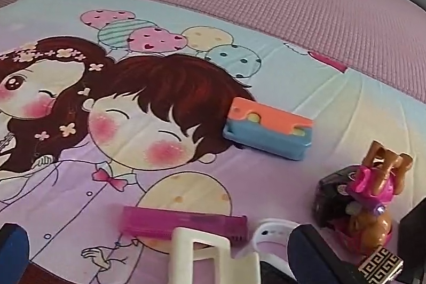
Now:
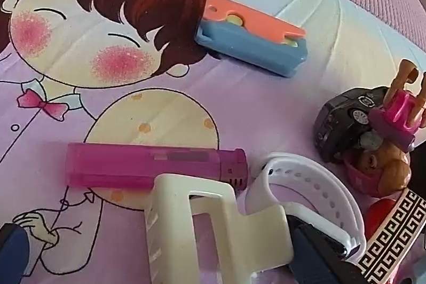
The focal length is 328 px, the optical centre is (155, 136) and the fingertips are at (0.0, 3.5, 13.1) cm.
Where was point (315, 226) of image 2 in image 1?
[283, 269]
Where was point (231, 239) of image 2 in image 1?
[221, 274]
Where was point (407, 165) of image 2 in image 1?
[383, 226]
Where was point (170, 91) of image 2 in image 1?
[200, 174]
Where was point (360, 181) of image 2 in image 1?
[345, 241]
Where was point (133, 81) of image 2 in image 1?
[173, 166]
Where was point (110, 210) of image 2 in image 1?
[148, 251]
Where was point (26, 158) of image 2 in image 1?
[95, 214]
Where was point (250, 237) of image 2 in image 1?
[233, 274]
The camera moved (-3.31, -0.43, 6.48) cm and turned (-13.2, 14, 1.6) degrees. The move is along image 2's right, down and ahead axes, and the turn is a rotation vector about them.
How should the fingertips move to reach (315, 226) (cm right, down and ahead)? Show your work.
Same point in image 1: (283, 269)
Lens distortion: large, but it mostly cancels out here
With the camera's turn undone = (283, 269) rotated by (13.2, -14, -1.6) degrees = (194, 180)
Shift in x = 194 - 315 = -121 px
Pixels from centre = 194 - 155 = 39 px
Depth = (focal length * move right - pixels from centre * move ahead) / shift = (328 * (-3.31) - 39 * 6.48) / (-121) = (-1085.68 - 252.72) / (-121) = -1338.4 / (-121) = 11.1 cm
Right of the camera ~ 6.1 cm
Down from the camera ~ 3.4 cm
Offset = (right, down, depth) - fingertips = (6.1, 3.4, 11.1) - (0.0, 3.5, 13.1) = (6.1, -0.1, -2.0) cm
Is that point where the fingertips would close? no
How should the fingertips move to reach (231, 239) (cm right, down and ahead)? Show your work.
Same point in image 1: (221, 274)
Lens distortion: large, but it mostly cancels out here
With the camera's turn undone = (221, 274) rotated by (13.2, -14, -1.6) degrees = (141, 189)
Shift in x = 141 - 231 = -90 px
Pixels from centre = 141 - 155 = -14 px
Depth = (focal length * move right - pixels from centre * move ahead) / shift = (328 * (-3.31) - (-14) * 6.48) / (-90) = (-1085.68 - (-90.72)) / (-90) = -994.96 / (-90) = 11.1 cm
Right of the camera ~ 2.7 cm
Down from the camera ~ 3.7 cm
Offset = (right, down, depth) - fingertips = (2.7, 3.7, 11.1) - (0.0, 3.5, 13.1) = (2.7, 0.2, -2.0) cm
Is that point where the fingertips would close? maybe
